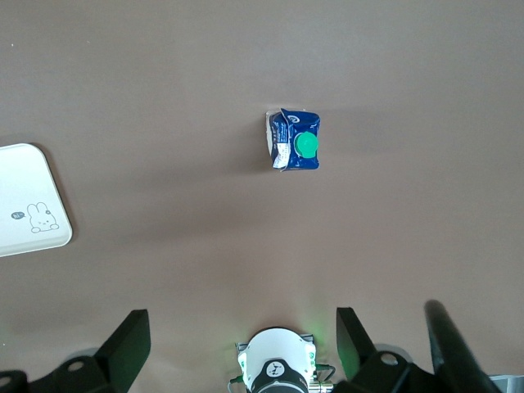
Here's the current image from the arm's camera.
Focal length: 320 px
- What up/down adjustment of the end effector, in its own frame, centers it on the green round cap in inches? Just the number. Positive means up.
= 4.0
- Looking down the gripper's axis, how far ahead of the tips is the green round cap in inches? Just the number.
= 10.9
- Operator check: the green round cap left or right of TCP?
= right
